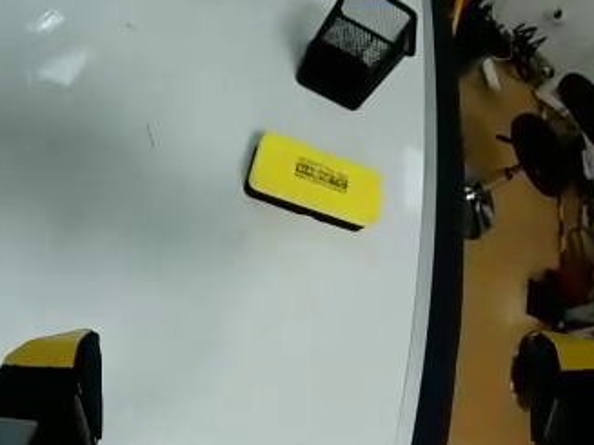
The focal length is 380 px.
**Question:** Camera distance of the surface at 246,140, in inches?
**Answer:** Estimated at 12.6 inches.

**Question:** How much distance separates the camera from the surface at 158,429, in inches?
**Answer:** Maybe 8.9 inches.

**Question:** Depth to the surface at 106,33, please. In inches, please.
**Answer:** 11.7 inches, roughly.

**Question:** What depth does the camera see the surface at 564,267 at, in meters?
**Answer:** Roughly 1.655 meters from the viewpoint.

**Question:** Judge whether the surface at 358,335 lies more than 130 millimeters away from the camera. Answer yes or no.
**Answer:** Yes

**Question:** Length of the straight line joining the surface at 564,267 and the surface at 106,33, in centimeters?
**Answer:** Around 212.7 centimeters, point to point.

